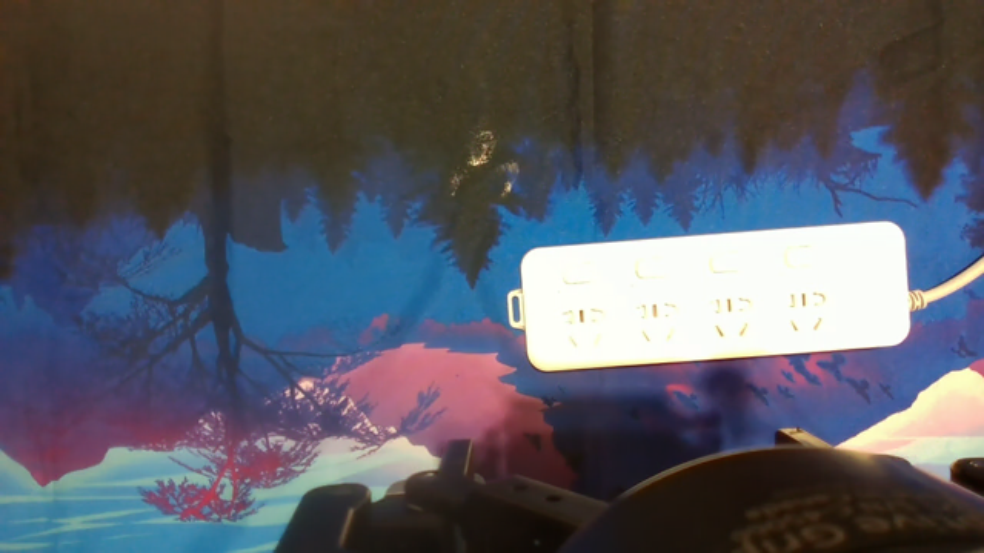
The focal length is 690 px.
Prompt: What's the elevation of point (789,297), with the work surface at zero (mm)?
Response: 27mm.

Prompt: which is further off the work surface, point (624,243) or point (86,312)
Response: Point (624,243).

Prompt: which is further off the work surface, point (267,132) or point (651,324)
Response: Point (651,324).

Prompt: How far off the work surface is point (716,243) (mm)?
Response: 24mm.

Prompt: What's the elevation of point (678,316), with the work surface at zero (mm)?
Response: 26mm.

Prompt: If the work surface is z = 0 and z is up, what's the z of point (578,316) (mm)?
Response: 25mm.

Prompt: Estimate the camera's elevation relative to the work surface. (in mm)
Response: 426mm.

